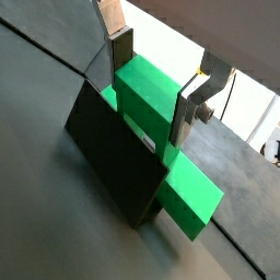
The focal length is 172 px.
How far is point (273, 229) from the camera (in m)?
0.320
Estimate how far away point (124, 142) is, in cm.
15.8
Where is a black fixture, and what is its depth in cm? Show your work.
Location: (115, 159)
Edge pixels: (92, 167), (137, 137)
Apparent span = sqrt((137 - 92)**2 + (167 - 137)**2) = 54 px
Physical span ~ 5.3 cm
Distance = focal length * physical span / apparent span = 172 * 5.3 / 54 = 16.9 cm
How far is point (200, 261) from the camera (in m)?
0.182
